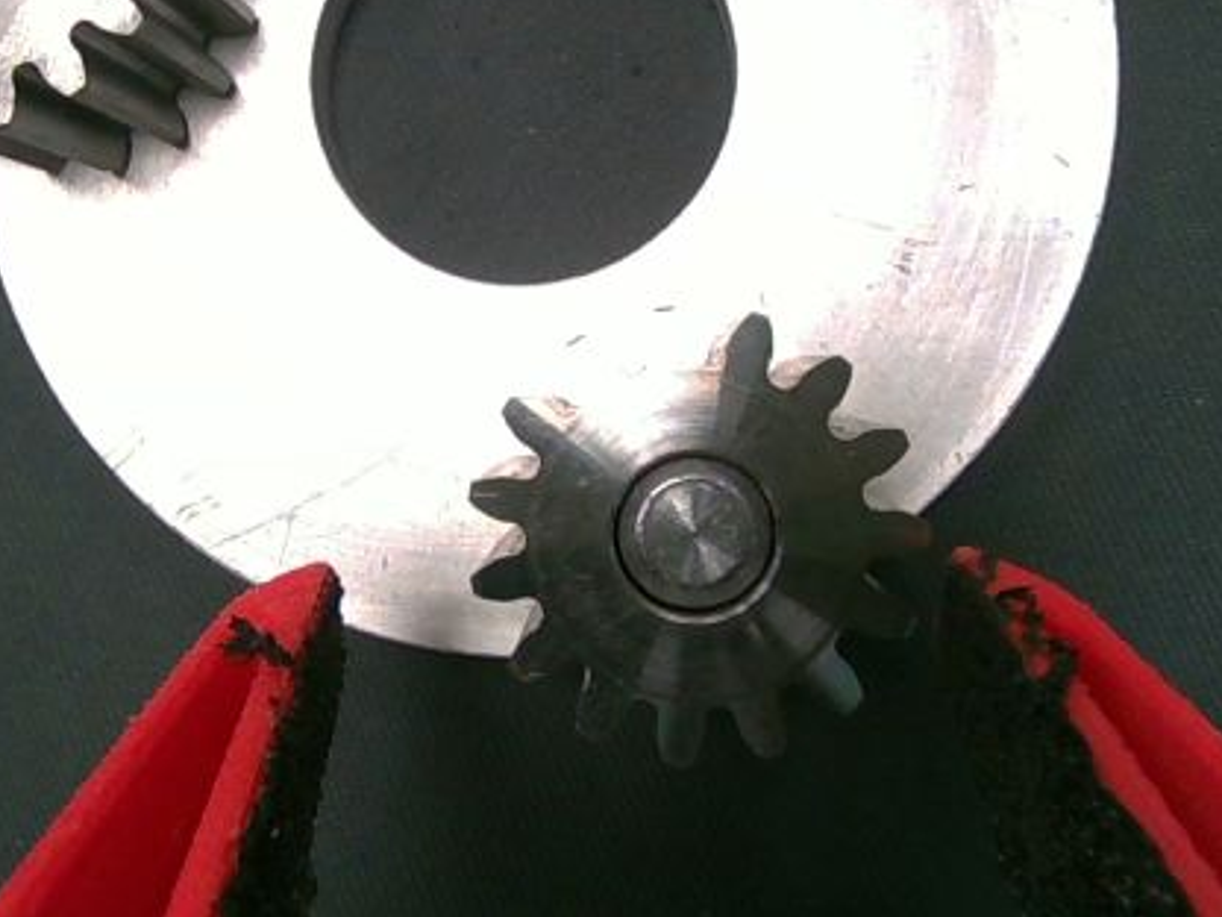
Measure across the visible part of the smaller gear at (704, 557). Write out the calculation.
True size ≈ 3.2 cm
Endpoints: (655, 416), (774, 754)
Size in the image = √((774 − 655)² + (754 − 416)²) = 358 px
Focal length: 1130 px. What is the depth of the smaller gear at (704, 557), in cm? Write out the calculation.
Depth = focal length × true size ÷ size in the image = 1130 × 3.2 ÷ 358 = 10.1 cm
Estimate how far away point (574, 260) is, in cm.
14.2
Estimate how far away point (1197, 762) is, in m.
0.07
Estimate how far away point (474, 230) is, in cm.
14.4
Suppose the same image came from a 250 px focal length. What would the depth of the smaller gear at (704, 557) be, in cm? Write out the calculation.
Depth = focal length × true size ÷ size in the image = 250 × 3.2 ÷ 358 = 2.2 cm
